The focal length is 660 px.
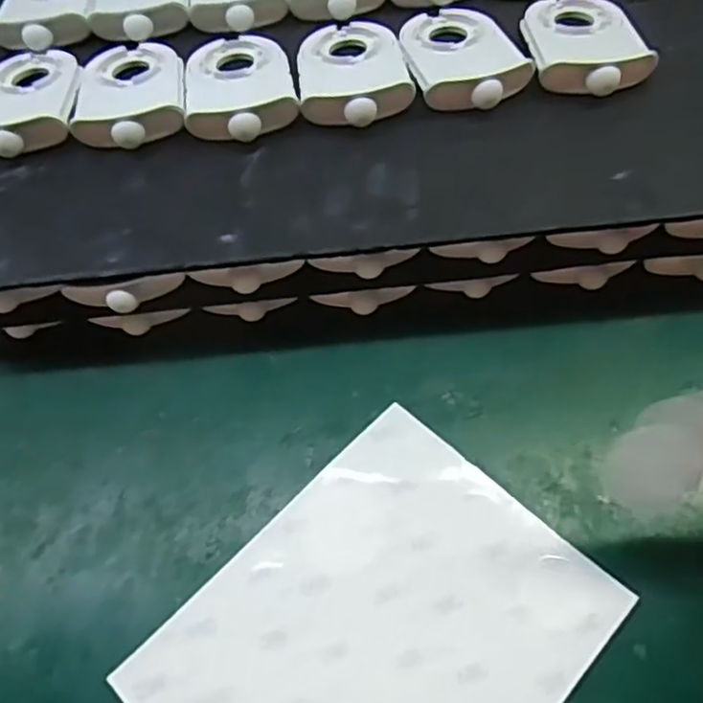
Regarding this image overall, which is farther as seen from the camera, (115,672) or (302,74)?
(302,74)

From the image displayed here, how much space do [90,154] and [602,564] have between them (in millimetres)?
326

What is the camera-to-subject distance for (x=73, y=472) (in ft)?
1.080

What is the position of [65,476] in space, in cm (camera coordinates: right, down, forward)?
(-14.2, 6.2, 32.8)

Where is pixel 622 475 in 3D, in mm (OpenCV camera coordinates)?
(102, 47, 249)

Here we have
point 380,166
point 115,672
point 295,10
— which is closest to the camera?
point 115,672

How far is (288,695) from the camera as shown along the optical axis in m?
0.269

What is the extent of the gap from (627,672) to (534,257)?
0.628 feet

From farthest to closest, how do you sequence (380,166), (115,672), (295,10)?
1. (295,10)
2. (380,166)
3. (115,672)

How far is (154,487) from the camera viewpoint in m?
0.319

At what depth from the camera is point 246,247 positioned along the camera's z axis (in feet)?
1.036

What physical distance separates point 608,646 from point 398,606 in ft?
0.281

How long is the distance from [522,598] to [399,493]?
0.068 meters

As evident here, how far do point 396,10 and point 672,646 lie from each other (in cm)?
36.8

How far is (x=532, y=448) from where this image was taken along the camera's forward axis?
0.319 metres

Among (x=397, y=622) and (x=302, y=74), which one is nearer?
(x=397, y=622)

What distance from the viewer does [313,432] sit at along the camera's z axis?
0.327 m

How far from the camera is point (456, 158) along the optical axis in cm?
33.0

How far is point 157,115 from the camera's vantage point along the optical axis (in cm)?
34.9

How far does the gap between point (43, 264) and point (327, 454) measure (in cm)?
16.3

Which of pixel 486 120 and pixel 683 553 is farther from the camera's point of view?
pixel 486 120

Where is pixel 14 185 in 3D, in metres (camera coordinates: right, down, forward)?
(-0.177, -0.088, 0.349)

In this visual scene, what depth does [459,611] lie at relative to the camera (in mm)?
278
